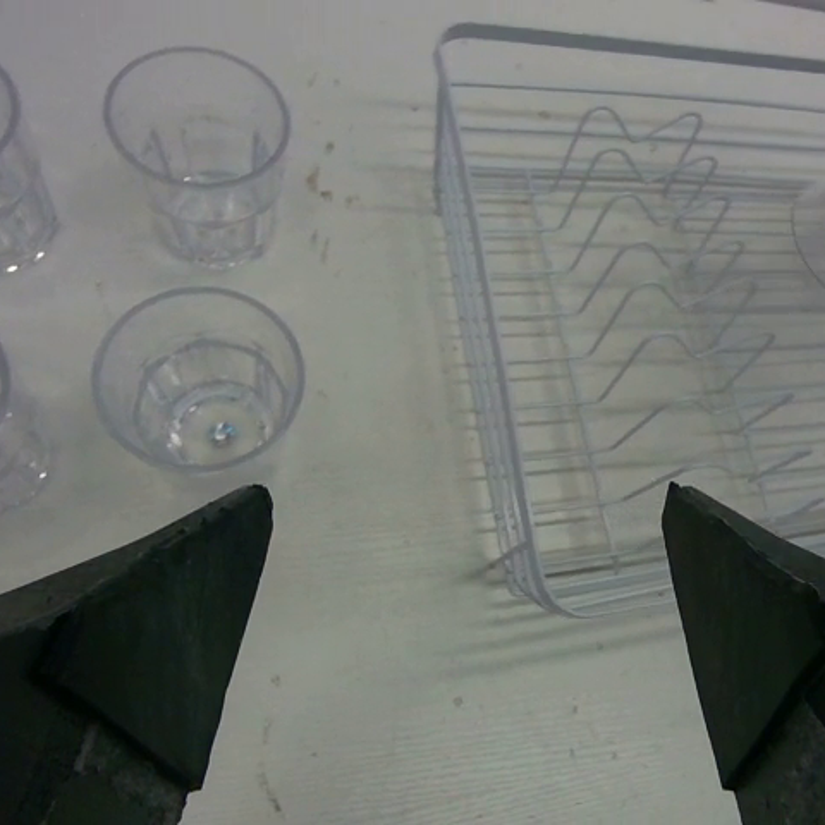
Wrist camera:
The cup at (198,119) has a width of 77 mm.
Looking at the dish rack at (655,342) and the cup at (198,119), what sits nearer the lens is the cup.
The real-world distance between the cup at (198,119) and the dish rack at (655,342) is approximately 308 mm.
